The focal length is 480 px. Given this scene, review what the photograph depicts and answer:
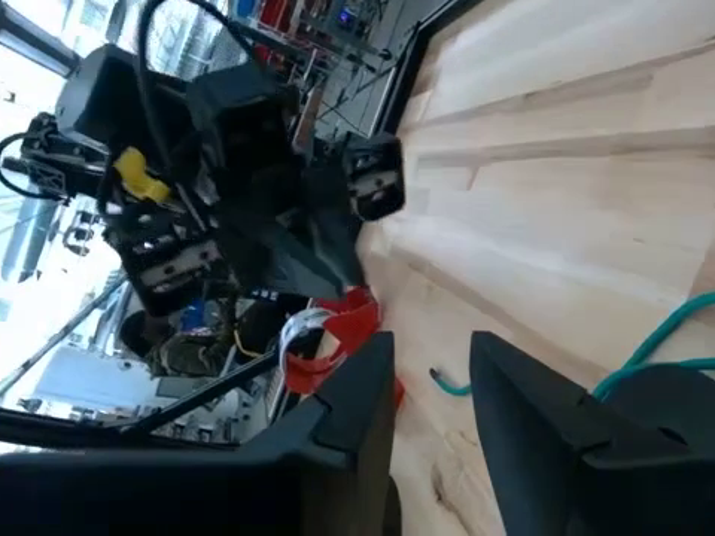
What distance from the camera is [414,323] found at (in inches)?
18.02

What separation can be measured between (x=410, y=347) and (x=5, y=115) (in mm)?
4525

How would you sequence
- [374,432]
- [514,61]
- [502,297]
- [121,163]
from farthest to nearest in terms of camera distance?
[514,61], [502,297], [121,163], [374,432]

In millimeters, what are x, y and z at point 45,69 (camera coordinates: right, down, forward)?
(-2475, -1584, 3974)

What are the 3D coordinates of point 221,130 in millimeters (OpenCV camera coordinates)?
(-75, -77, 273)

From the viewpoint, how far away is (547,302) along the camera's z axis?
0.929ft

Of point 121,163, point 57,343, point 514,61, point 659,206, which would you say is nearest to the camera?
point 659,206

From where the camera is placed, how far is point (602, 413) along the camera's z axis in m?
0.06

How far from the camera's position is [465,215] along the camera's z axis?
0.42 m

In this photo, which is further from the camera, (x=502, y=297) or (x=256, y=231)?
(x=502, y=297)

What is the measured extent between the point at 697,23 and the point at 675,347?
171 millimetres

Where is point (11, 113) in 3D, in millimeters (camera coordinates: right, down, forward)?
(-2670, -1194, 3886)

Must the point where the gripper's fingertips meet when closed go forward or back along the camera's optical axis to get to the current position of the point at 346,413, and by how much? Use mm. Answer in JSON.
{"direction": "back", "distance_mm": 42}

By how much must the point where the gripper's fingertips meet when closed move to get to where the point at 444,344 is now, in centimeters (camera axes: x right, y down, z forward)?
(5.3, 4.5, 28.3)

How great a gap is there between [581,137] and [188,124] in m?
0.26

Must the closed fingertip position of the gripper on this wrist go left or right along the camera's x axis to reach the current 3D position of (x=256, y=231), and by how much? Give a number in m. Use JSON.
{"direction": "left", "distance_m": 0.073}

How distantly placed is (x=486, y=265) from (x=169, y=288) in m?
0.22

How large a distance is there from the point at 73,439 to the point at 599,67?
2.538ft

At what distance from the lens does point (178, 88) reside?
0.32 metres

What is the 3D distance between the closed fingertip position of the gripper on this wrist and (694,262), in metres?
0.16

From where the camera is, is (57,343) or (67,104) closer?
(67,104)

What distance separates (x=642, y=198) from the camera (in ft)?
0.77

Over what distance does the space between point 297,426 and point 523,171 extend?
33.3 centimetres

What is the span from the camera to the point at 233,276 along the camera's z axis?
0.30 m

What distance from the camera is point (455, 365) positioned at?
36.4 centimetres

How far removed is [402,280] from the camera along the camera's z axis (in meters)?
0.52

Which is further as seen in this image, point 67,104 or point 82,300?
point 82,300
